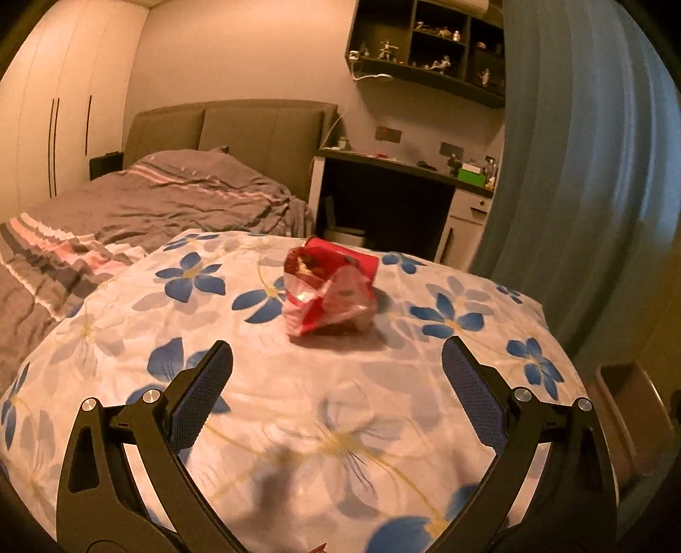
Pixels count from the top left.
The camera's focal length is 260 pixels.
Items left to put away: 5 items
Operator: What depth would a depth sensor at the camera report for point column 403, row 199 (m)?
Robot: About 1.46m.
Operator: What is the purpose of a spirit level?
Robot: A spirit level is used to check whether a surface is perfectly horizontal or vertical.
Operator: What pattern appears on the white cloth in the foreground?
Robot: The white cloth has a floral pattern with blue and grey flowers.
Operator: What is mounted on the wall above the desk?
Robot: A dark shelf unit holding small figures is mounted on the wall above the desk.
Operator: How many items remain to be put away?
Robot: There are 5 items left to be put away.
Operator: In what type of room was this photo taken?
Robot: A bedroom.
